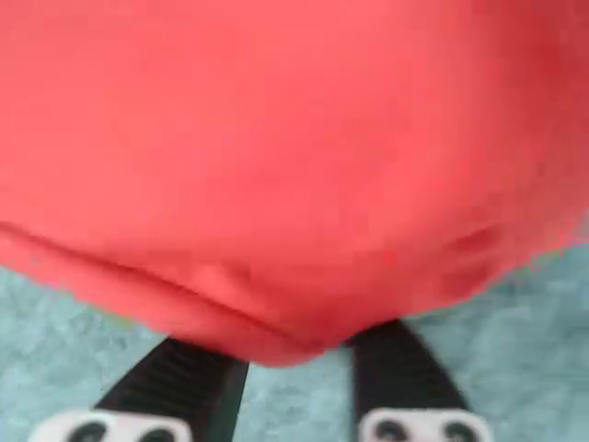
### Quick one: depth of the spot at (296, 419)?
About 0.144 m from the camera.

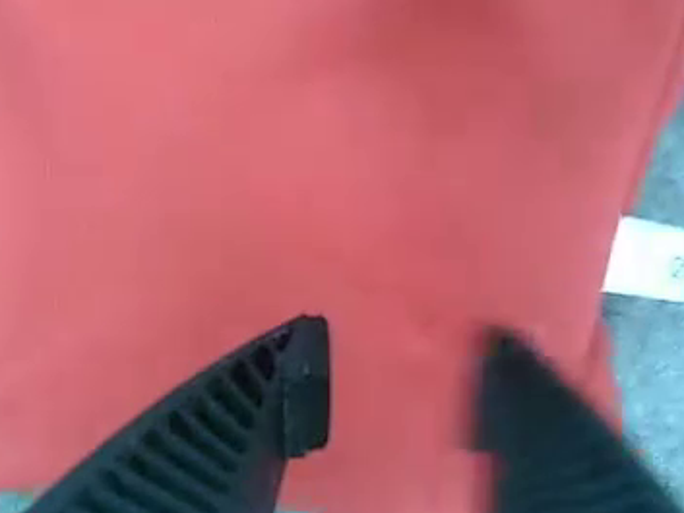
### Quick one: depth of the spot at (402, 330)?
About 0.197 m from the camera.

